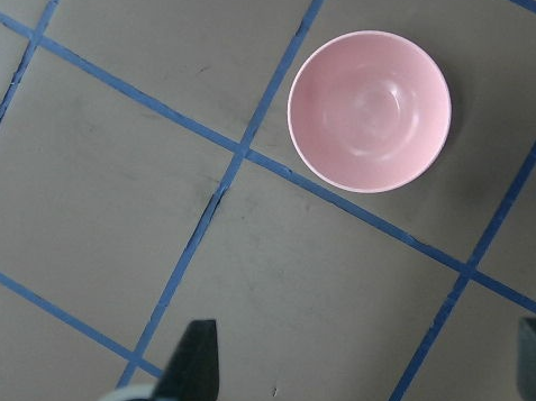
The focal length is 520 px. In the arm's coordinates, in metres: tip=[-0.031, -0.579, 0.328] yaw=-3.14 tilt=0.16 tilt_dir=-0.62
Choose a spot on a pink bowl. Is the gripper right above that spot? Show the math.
Pink bowl: pixel (370, 102)
Spot straight below the gripper: (383, 203)
Gap right in the picture ≈ -0.011 m
Gap up in the picture ≈ 0.094 m
Picture right, in the arm's axes = (cos(yaw), sin(yaw)) = (cos(-3.14), sin(-3.14)) = (-1.000, -0.002)
Picture up, in the arm's axes = (-sin(yaw), cos(yaw)) = (0.002, -1.000)
Move = gap right × picture right + gap up × picture up = -0.011 × (-1.000, -0.002) + 0.094 × (0.002, -1.000) = (0.011, -0.094) m
Target = tip + move = (-0.031, -0.579) + (0.011, -0.094) = (-0.020, -0.673) m
Distance to move = √(0.011² + (-0.094)²) = 0.095 m
Lined up (within 0.02 m)? 0.095 ≥ 0.02, so no
